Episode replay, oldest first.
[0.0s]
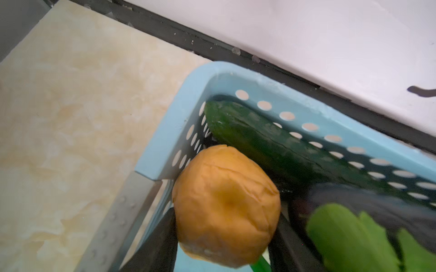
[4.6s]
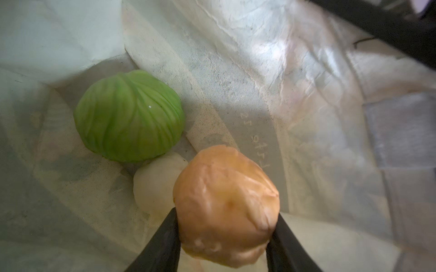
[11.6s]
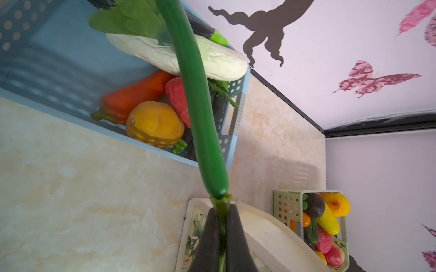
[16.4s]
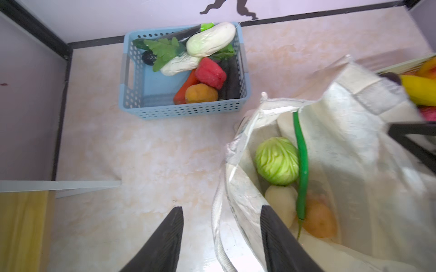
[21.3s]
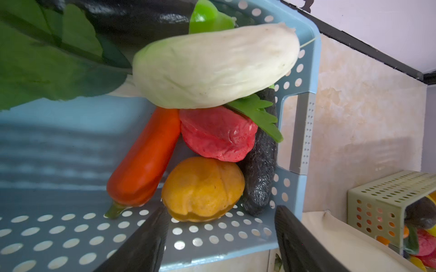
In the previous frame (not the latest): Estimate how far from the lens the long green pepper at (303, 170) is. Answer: The depth of the long green pepper at (303, 170) is 296 mm.
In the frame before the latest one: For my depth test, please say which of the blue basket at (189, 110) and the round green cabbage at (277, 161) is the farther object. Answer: Of the pair the blue basket at (189, 110) and the round green cabbage at (277, 161), the one farther out is the blue basket.
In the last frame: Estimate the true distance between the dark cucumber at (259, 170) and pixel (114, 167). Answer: Pixel (114, 167) lies at a distance from the dark cucumber at (259, 170) of about 155 mm.
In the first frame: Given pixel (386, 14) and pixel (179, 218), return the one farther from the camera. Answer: Seen from the camera, of pixel (386, 14) and pixel (179, 218) the further one is pixel (386, 14).
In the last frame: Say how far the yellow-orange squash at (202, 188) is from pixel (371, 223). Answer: The Euclidean distance from the yellow-orange squash at (202, 188) to pixel (371, 223) measures 352 mm.
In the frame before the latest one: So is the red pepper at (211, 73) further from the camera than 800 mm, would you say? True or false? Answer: false
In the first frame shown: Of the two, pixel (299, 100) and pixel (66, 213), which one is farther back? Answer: Of pixel (299, 100) and pixel (66, 213), the one farther from the camera is pixel (66, 213).
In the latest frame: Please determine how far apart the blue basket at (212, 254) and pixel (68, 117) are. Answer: Between the blue basket at (212, 254) and pixel (68, 117), the distance is 177 mm.
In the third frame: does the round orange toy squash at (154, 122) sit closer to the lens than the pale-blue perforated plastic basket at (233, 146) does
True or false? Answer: true
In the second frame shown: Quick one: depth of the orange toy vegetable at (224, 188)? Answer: The orange toy vegetable at (224, 188) lies at roughly 66 mm from the camera.
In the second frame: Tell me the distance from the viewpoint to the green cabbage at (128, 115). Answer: As far as I can tell, the green cabbage at (128, 115) is 129 mm from the camera.
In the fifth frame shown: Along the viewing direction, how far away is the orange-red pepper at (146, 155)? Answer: The orange-red pepper at (146, 155) is at a depth of 135 mm.
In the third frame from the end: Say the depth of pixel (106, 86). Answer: The depth of pixel (106, 86) is 222 mm.
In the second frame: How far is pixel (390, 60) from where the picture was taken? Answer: The camera sees pixel (390, 60) at a depth of 71 mm.
